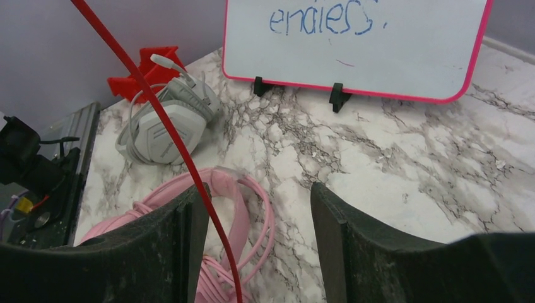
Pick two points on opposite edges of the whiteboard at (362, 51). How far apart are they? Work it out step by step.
Actual size ≈ 41.1 cm
Edge pixels: (223, 51), (478, 51)
Size in the image = 478 - 223 = 255 px
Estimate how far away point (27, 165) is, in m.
0.475
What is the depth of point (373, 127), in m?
0.376
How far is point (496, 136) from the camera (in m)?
0.309
